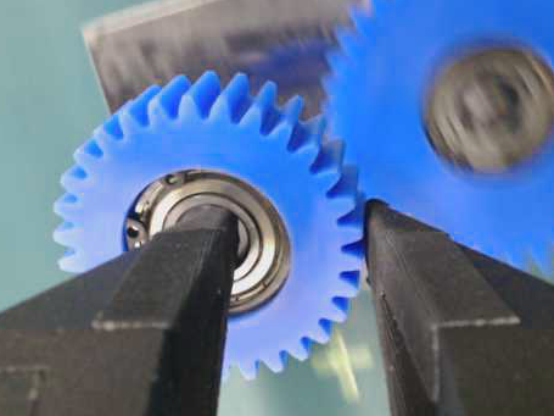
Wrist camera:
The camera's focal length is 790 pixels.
depth of the surface at <300, 412>: 298mm
Euclidean distance the surface at <84, 73> to the small gear at <311, 209>: 135mm
